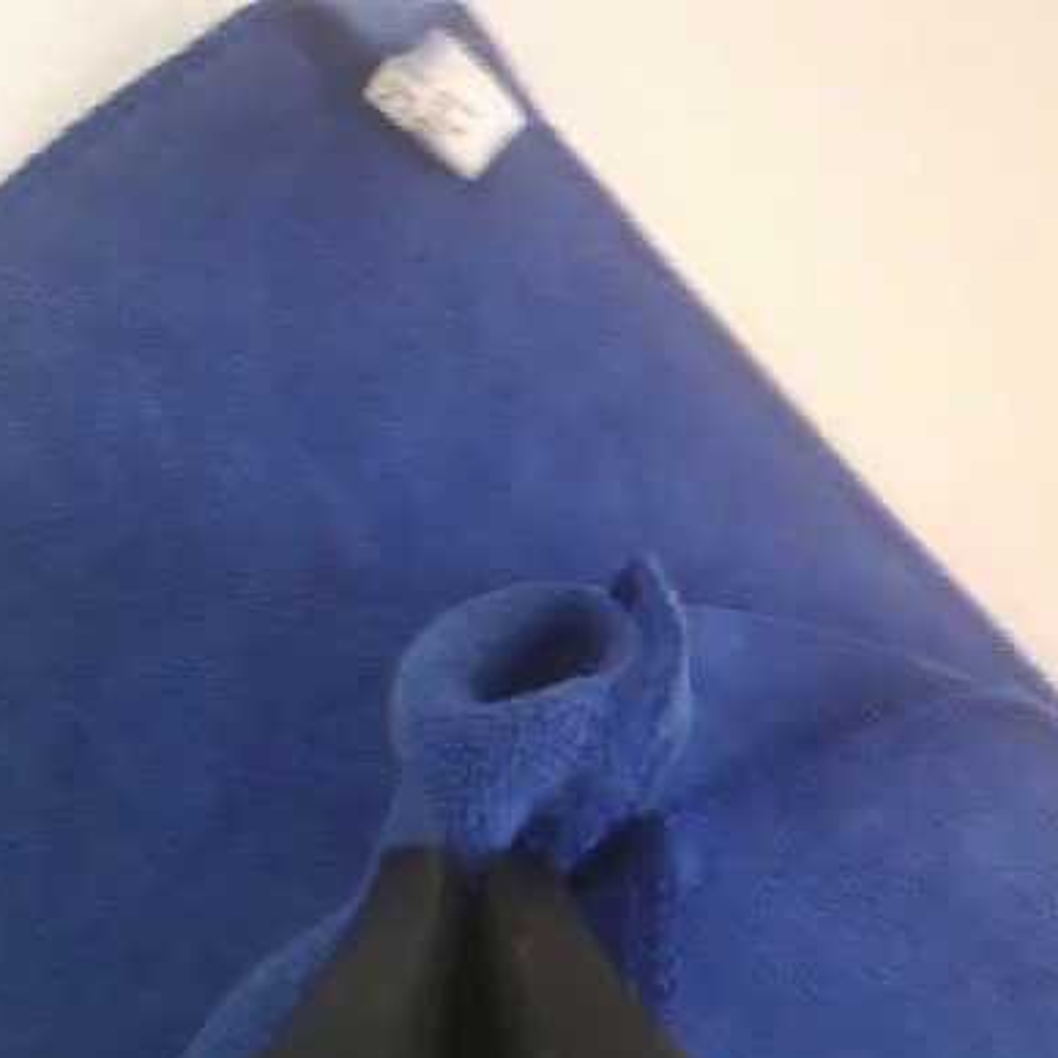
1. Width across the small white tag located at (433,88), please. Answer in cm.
Close to 1.7 centimetres.
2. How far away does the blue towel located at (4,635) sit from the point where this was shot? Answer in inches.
Close to 9.5 inches.
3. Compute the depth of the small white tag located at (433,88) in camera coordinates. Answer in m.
Roughly 0.255 metres.
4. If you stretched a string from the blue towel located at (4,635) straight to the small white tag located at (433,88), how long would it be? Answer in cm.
About 12.9 centimetres, straight-line.
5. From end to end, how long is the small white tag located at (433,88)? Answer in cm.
Looks like 2.5 centimetres.
